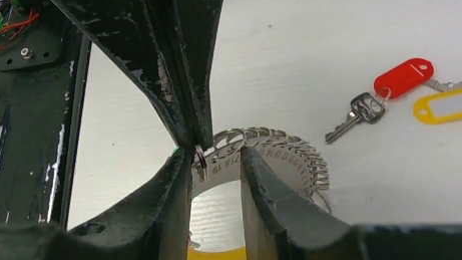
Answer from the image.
[request] When adding a border on one side to centre the red-tagged key at x=414, y=72, which side is left without a border, left or right?
[reply] left
[request] For a narrow frame that holds only half the photo, right or left, which half should go in so the red-tagged key at x=414, y=72 is excluded?
[reply] left
